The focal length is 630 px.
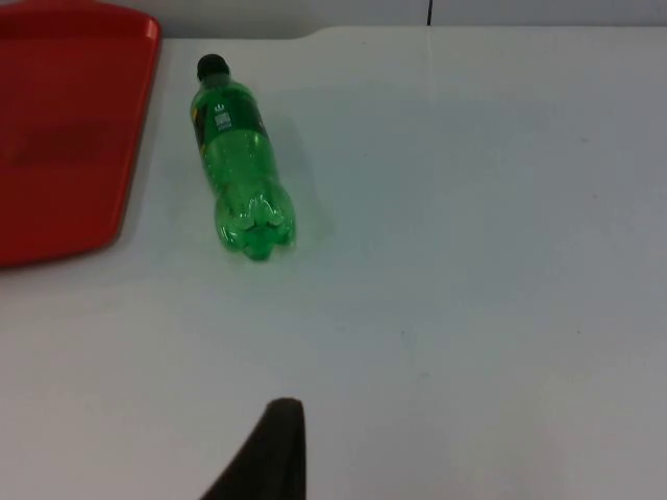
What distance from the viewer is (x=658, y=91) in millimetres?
639

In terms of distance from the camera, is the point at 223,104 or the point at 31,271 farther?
the point at 223,104

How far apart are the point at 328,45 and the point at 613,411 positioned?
1.571 feet

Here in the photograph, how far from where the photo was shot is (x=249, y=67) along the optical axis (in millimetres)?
674

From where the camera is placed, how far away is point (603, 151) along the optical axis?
0.582 meters

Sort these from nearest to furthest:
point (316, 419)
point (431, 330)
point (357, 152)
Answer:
1. point (316, 419)
2. point (431, 330)
3. point (357, 152)

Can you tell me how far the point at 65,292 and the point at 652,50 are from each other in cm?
63.3

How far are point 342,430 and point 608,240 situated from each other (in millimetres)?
270

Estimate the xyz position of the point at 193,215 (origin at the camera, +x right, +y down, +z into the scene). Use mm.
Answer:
(-117, -45, 537)

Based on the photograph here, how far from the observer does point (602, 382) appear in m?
0.432

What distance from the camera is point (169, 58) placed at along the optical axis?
685 mm

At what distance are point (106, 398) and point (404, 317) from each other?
0.703 ft

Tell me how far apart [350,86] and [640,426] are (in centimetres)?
41.5

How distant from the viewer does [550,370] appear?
1.437ft

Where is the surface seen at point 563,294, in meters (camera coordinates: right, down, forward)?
(0.173, 0.020, 0.480)

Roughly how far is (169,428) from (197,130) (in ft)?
0.846

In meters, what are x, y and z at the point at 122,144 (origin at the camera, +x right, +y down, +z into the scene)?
(-0.194, -0.115, 0.592)

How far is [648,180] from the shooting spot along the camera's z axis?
1.827ft

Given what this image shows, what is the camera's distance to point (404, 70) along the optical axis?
0.669 meters

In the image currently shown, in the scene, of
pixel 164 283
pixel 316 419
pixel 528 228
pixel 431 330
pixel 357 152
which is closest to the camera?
pixel 316 419

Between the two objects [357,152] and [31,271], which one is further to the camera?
[357,152]

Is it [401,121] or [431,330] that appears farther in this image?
[401,121]

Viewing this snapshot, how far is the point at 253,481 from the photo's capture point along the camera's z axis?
8.5 centimetres
